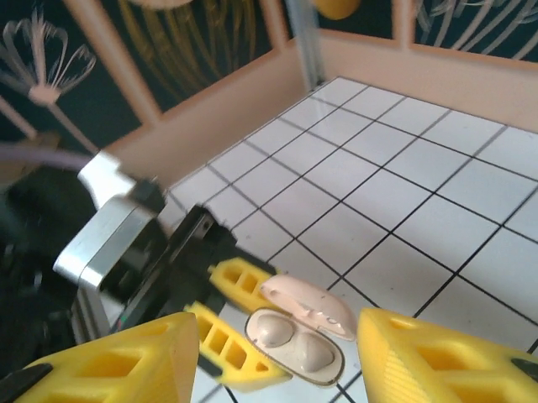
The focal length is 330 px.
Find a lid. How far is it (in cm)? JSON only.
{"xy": [316, 308], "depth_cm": 15.5}
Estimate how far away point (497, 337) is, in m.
0.354
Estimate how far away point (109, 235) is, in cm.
14.4
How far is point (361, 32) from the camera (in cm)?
69.0
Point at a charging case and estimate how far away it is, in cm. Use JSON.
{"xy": [292, 340], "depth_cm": 16.4}
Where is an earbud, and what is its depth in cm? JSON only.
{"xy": [316, 356], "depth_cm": 15.1}
